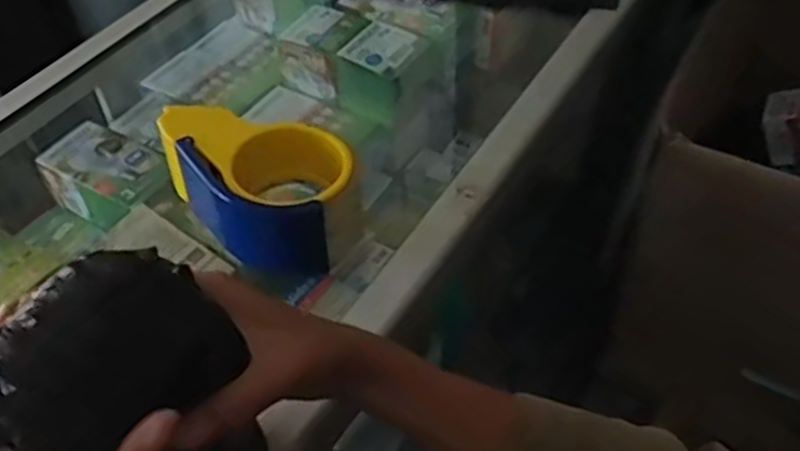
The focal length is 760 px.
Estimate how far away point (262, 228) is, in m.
0.455
